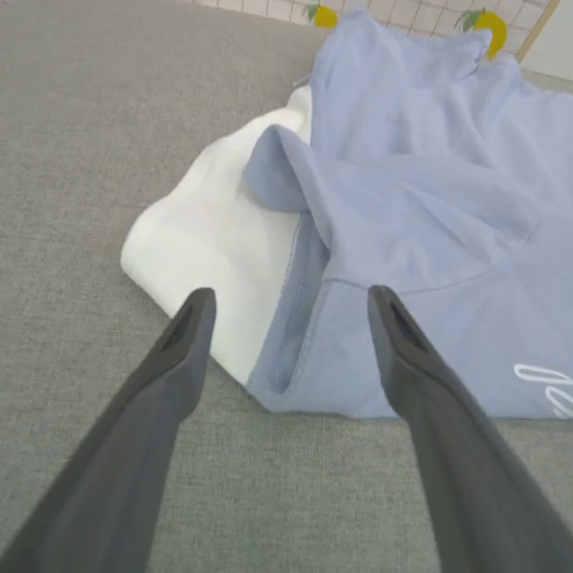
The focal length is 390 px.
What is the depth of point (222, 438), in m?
0.150
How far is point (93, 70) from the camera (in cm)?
24.8
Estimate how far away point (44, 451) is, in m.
0.140
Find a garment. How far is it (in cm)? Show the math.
Position in the image: (204, 239)
Edge pixels: (165, 195), (292, 241)
Apparent span = √((292 − 165)² + (241 − 195)²) = 135 px
True span ≈ 6.4 cm
Depth = focal length × true span / apparent span = 390 × 6.4 / 135 = 18.5 cm
